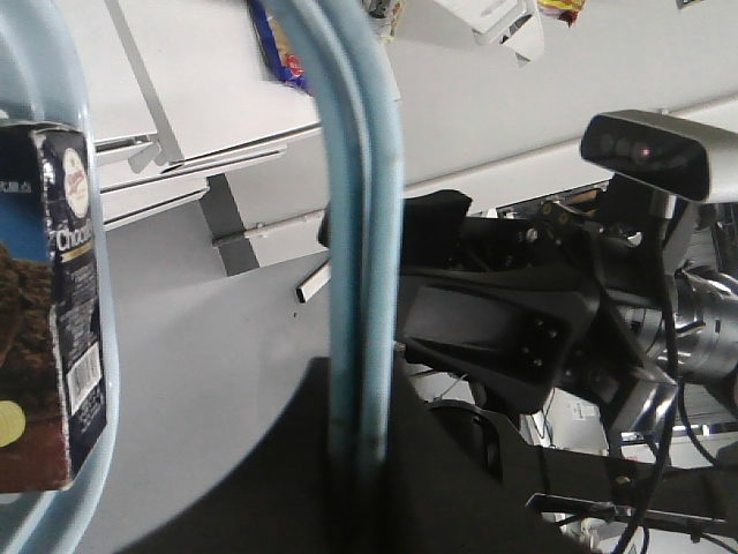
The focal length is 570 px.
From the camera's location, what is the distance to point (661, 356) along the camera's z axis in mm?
281

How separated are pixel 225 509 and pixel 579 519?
0.494 m

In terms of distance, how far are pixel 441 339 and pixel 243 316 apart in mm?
1628

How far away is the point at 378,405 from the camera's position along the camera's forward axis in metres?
0.092

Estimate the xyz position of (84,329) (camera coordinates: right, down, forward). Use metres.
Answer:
(-0.108, 0.030, 0.226)

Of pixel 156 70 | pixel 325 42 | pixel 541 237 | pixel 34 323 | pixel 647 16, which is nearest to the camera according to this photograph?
pixel 325 42

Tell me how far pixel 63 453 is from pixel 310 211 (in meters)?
1.419

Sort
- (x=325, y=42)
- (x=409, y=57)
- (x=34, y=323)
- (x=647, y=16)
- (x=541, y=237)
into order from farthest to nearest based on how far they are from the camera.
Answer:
1. (x=409, y=57)
2. (x=647, y=16)
3. (x=541, y=237)
4. (x=34, y=323)
5. (x=325, y=42)

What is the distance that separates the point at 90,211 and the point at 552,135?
1.303 metres

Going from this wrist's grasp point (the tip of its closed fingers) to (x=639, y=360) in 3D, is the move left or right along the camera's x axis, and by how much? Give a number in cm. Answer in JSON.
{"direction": "right", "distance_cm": 10.7}

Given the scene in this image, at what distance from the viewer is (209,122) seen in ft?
1.885

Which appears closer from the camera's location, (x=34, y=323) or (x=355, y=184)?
(x=355, y=184)

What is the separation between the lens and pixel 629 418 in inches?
8.34

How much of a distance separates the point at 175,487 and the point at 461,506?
1498mm

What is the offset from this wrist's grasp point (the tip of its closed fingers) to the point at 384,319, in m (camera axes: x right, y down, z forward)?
(0.004, -0.019, -0.027)

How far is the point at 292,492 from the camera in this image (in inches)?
2.85

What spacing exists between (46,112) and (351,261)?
0.573ft

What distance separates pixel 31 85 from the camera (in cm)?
20.4

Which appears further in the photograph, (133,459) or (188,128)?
(133,459)

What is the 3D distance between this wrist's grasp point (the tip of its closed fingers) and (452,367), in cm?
10.9

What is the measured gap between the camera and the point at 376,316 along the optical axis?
0.092m

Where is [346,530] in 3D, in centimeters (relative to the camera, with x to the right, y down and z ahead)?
(-0.1, 3.8, 7.9)

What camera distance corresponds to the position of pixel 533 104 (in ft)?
4.407

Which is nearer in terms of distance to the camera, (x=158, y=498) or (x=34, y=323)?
(x=34, y=323)

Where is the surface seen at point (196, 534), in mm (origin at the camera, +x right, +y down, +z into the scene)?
(-17, 30, 61)

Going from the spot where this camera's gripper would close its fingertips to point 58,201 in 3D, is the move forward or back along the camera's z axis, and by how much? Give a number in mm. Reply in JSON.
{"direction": "forward", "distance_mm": 78}

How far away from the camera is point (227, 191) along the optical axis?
64.72 inches
